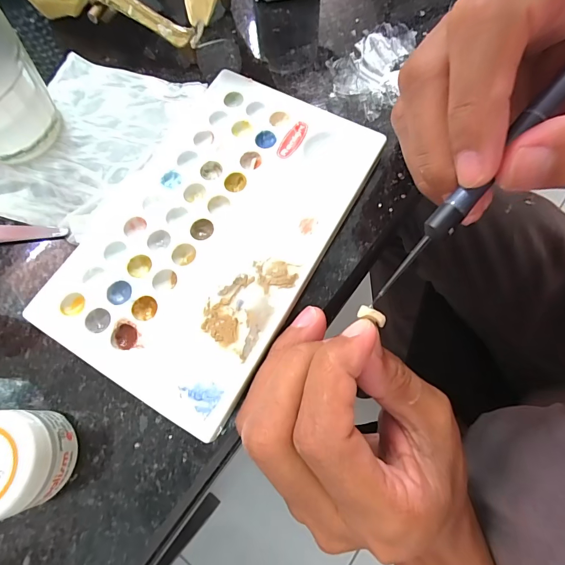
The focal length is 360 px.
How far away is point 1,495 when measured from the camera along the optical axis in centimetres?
10.9

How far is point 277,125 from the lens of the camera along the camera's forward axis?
0.176 meters

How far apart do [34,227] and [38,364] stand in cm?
6.6

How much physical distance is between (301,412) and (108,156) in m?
0.159

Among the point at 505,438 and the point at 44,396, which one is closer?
the point at 44,396

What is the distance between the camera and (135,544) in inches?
5.01

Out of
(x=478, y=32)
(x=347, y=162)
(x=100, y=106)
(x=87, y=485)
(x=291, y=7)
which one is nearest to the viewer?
(x=478, y=32)

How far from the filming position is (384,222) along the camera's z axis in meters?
0.167

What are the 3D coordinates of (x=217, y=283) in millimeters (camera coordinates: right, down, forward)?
(-27, 1, 147)

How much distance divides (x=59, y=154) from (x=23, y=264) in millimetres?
61

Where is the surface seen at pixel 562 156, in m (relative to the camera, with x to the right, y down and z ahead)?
(0.081, -0.036, 0.103)

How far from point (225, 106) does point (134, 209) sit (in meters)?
0.069

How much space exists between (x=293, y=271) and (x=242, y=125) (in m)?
0.082

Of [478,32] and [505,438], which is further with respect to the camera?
[505,438]

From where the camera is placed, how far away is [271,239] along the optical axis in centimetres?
15.4

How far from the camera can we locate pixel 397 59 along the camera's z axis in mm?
199

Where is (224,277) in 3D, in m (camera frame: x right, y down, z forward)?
(-0.024, -0.002, 0.148)

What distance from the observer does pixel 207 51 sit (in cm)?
20.5

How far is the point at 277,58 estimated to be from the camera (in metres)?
0.203

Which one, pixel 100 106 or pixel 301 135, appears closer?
pixel 301 135

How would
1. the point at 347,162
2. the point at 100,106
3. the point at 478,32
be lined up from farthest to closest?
1. the point at 100,106
2. the point at 347,162
3. the point at 478,32

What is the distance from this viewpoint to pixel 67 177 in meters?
0.180

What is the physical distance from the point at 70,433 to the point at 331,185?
147 millimetres
